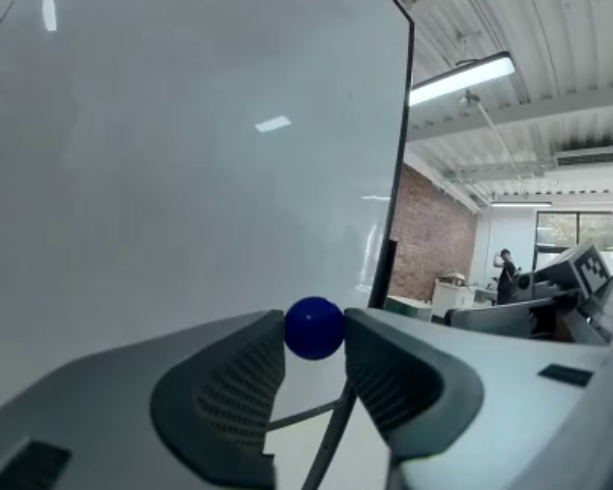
Do you think the spot at pixel <213, 197> or the spot at pixel <499, 44> is closer to the camera?
The spot at pixel <213, 197> is closest.
What's the camera depth reading for the spot at pixel <436, 28>?
1.41 meters from the camera.
The spot at pixel <408, 225> farther than the spot at pixel <158, 252> by?
Something like 3.95 meters.
What is the Euclidean distance between the spot at pixel <158, 252> and the spot at pixel <213, 197>?
Approximately 0.09 meters.
Give me the range from the camera to the spot at pixel <322, 100>.
It's about 0.33 meters away.
